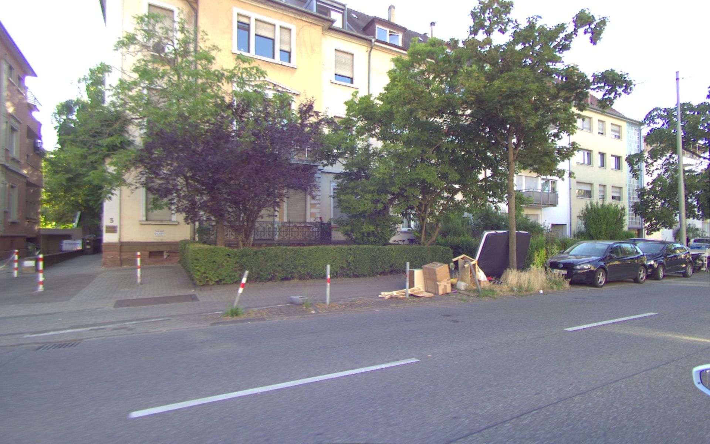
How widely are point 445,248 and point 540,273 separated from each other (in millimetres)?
3626

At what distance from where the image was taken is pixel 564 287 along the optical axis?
36.1 feet

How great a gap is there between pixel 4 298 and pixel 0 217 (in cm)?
1604

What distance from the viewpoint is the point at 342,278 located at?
11.9 m

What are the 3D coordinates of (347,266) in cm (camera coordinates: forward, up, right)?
(1207, -135, -34)

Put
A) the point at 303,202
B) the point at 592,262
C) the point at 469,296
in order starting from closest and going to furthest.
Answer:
the point at 469,296, the point at 592,262, the point at 303,202

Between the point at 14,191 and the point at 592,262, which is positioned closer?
the point at 592,262

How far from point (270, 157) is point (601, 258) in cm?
1117

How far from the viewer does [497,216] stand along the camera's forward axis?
2252 centimetres

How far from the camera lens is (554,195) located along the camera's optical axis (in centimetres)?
2918

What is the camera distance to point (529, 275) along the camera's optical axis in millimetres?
10946

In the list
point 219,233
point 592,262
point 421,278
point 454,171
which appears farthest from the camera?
point 454,171

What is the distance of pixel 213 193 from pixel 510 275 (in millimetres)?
8629

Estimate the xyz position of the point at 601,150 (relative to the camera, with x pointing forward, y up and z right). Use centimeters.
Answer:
(3267, 637, 2188)

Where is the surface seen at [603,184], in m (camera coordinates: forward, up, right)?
(32.59, 3.49, 22.02)

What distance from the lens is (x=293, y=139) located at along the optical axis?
940 cm

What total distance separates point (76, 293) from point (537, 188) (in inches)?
1130

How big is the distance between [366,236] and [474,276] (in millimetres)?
4167

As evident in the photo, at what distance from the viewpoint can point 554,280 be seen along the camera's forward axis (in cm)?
1164

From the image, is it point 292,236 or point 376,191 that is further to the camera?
point 292,236

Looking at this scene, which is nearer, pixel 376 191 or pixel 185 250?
pixel 185 250

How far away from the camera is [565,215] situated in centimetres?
2977

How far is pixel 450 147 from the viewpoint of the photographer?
41.4 ft
